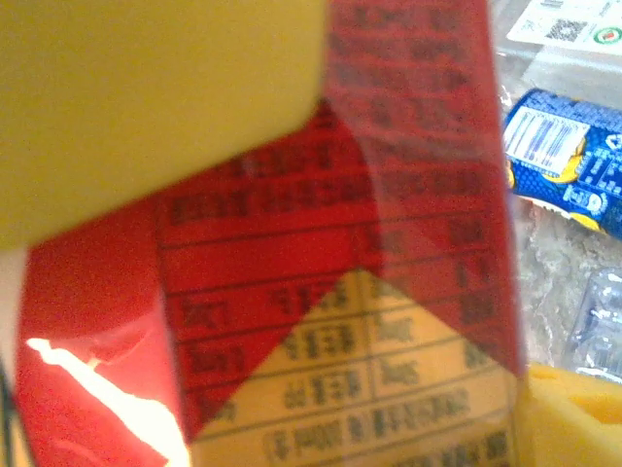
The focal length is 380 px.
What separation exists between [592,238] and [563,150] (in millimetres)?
65

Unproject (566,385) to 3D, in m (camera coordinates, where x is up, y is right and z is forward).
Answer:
(-0.029, 0.049, 0.072)

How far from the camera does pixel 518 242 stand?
22.7 cm

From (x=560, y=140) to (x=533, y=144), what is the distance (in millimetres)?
11

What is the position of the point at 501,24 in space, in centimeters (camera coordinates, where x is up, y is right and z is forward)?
(12.6, 11.4, 22.6)

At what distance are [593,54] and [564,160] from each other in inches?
2.53

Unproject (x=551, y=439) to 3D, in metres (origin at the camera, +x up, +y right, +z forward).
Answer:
(-0.035, 0.041, 0.065)

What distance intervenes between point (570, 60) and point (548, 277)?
117mm

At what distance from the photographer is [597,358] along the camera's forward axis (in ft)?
0.626

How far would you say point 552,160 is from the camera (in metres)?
0.180

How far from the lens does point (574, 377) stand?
0.248ft

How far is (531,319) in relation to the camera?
0.691 ft

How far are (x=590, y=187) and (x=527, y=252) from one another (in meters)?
0.061

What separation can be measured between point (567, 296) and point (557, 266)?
1.8 centimetres

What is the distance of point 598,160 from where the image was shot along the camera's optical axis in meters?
0.169

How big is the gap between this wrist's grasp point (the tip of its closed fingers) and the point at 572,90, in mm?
207

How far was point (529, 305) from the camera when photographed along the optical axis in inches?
8.40

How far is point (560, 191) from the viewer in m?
0.182

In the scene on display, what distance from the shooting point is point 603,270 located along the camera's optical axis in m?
0.202
